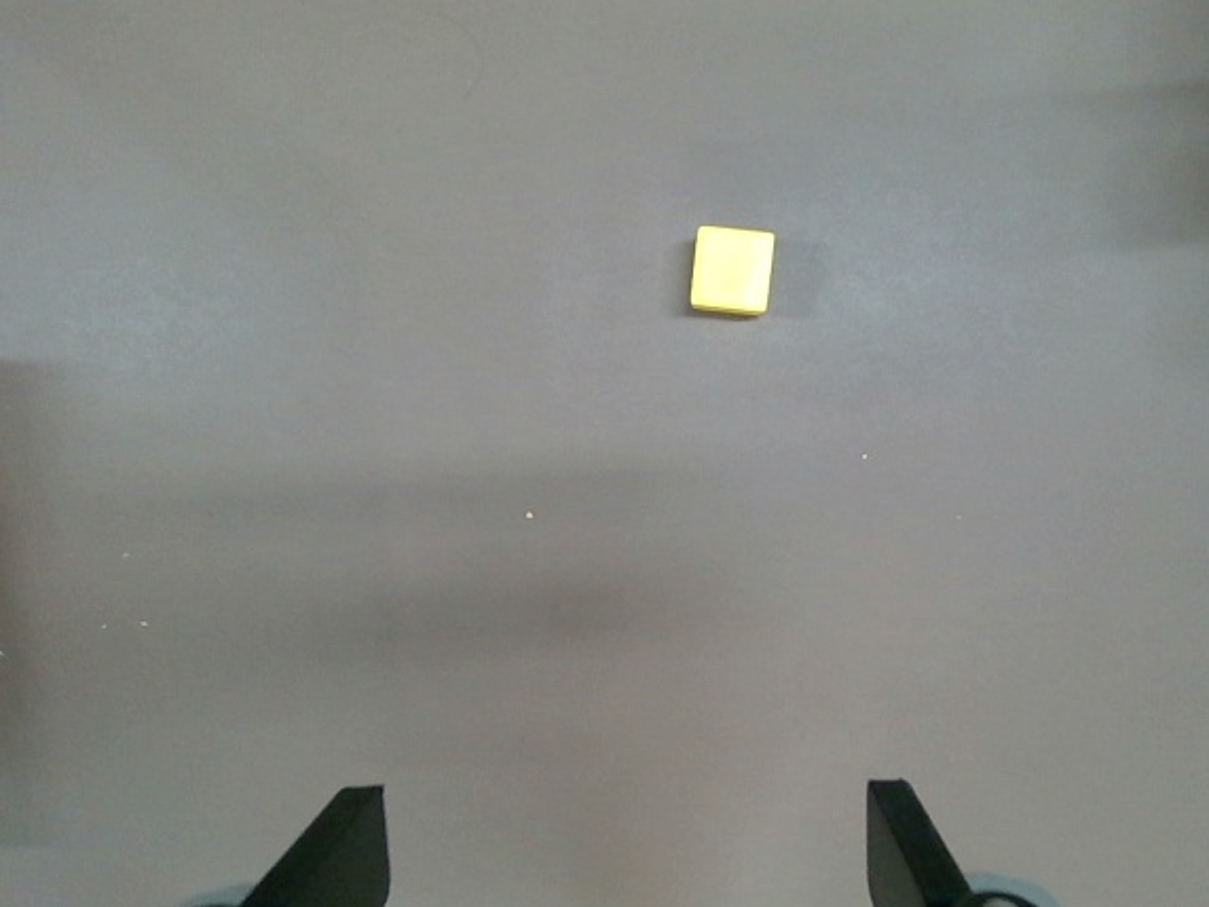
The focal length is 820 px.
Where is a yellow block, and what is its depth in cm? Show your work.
Pixel: (730, 284)
Edge pixels: (728, 313), (736, 229)
Size in the image = √((736 - 728)² + (313 - 229)²) = 84 px
True size ≈ 5.3 cm
Depth = focal length × true size / size in the image = 820 × 5.3 / 84 = 51.7 cm
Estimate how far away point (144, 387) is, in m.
0.595
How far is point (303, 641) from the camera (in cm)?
62.3
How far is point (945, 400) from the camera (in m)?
0.572
